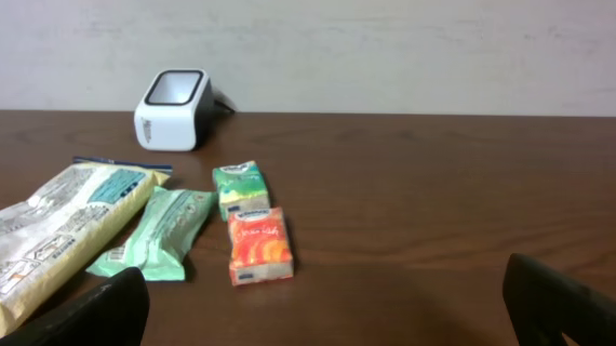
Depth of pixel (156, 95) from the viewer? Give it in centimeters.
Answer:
Approx. 51.1 cm.
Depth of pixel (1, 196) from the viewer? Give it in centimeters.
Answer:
Approx. 42.7 cm.
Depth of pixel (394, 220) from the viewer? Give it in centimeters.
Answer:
Approx. 36.9 cm.
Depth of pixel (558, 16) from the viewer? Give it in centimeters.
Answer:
Approx. 49.7 cm.
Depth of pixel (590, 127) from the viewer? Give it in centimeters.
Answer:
Approx. 53.7 cm.
